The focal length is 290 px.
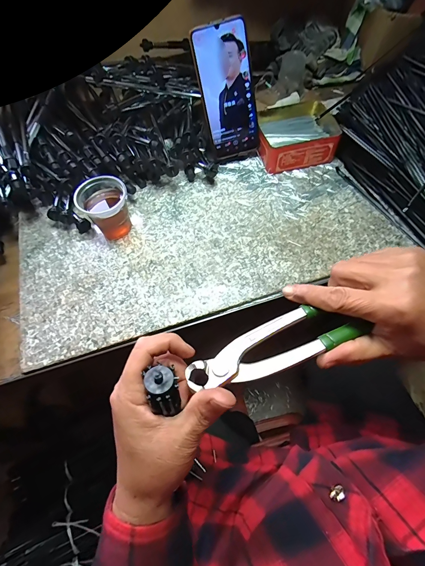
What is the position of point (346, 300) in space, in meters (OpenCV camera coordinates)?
(0.096, 0.013, 0.204)

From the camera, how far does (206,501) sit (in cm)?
39.5

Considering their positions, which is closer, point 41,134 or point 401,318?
point 401,318

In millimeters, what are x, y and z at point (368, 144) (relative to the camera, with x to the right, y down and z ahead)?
(237, -211, 435)

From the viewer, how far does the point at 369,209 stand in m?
0.435

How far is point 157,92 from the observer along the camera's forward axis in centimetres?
51.9

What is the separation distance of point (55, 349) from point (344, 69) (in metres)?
0.793

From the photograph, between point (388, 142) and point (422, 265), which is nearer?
point (422, 265)

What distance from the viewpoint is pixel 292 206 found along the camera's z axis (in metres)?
0.442

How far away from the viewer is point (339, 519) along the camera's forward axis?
0.677 feet

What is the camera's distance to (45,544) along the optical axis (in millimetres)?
726

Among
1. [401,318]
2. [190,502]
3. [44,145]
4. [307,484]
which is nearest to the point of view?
[401,318]

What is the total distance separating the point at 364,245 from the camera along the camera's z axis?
0.404 meters

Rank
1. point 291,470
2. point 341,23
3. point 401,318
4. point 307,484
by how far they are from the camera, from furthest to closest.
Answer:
point 341,23
point 291,470
point 307,484
point 401,318

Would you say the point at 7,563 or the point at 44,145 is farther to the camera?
the point at 7,563

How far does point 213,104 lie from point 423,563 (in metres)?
0.519

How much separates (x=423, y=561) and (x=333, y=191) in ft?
1.398

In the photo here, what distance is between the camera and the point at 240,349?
209mm

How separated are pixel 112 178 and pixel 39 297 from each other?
7.40 inches

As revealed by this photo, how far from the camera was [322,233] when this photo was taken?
0.417m

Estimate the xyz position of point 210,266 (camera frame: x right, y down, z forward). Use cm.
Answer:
(-0.3, -2.3, 39.6)

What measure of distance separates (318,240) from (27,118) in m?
0.548

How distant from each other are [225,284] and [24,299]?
269 mm
